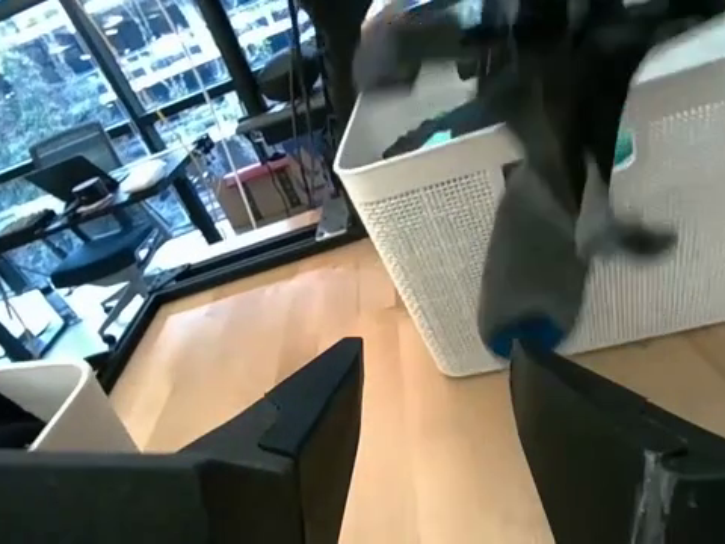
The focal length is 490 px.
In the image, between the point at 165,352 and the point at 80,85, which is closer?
the point at 165,352

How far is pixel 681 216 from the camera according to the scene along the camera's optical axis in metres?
0.320

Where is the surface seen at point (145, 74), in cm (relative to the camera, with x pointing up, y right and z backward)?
(126.4, -138.8, -317.4)

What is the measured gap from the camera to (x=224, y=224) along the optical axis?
3.272m

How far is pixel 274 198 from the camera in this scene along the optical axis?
3523mm

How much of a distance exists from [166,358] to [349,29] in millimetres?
458

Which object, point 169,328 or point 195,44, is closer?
point 169,328

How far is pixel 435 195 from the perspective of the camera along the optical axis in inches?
12.33

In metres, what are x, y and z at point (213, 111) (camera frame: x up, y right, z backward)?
(1.072, -0.990, -3.295)

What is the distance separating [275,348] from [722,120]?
46.9cm

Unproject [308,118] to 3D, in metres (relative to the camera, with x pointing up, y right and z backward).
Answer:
(0.331, -0.115, -1.063)

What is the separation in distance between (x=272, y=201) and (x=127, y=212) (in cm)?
94.8

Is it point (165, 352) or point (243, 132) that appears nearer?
point (165, 352)

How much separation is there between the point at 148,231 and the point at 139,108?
0.902m

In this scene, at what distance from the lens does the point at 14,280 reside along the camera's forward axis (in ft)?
10.806

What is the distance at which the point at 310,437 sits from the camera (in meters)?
0.065

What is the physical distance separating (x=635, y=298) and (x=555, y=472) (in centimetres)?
33.0

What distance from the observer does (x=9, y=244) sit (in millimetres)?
2159

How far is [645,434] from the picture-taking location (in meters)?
0.060

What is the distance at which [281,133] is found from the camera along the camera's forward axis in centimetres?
110.4

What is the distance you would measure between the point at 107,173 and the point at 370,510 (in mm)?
2403

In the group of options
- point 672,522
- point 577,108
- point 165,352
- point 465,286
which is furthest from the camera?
point 165,352

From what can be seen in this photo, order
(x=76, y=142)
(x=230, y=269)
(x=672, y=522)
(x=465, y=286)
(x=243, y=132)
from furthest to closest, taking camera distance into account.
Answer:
(x=76, y=142)
(x=243, y=132)
(x=230, y=269)
(x=465, y=286)
(x=672, y=522)
